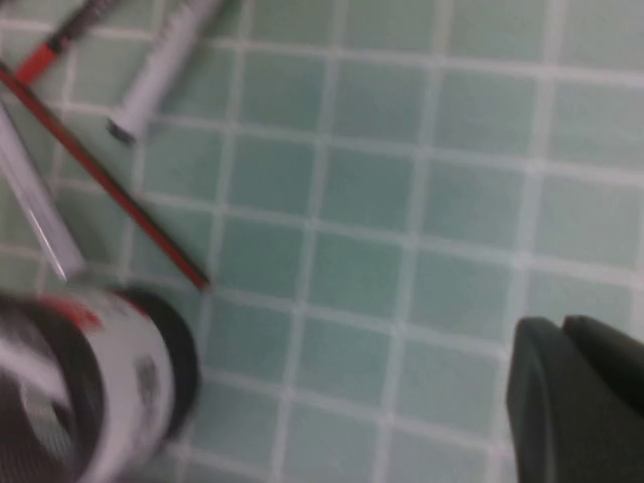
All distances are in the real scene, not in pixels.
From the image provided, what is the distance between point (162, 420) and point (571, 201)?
200 mm

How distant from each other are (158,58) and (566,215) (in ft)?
0.69

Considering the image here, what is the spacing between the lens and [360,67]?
29.2cm

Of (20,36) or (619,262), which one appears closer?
(619,262)

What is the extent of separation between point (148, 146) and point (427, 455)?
20.5 cm

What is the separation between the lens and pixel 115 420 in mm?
229

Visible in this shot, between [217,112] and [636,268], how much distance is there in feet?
0.68

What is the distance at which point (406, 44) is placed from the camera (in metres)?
0.29

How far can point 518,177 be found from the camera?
0.27m

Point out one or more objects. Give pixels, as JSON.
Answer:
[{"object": "black mesh pen holder", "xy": [96, 397]}]

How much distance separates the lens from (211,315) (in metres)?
0.31

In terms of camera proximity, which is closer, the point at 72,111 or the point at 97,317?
the point at 97,317

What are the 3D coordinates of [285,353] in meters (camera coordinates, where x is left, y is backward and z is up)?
(0.014, -0.295, -0.051)

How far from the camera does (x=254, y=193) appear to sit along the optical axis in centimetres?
30.3

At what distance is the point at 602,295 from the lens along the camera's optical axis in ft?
0.85

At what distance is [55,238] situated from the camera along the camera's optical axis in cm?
31.4

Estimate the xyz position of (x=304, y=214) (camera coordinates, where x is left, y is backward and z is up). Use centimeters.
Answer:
(0.5, -29.6, 1.6)

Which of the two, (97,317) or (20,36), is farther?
(20,36)
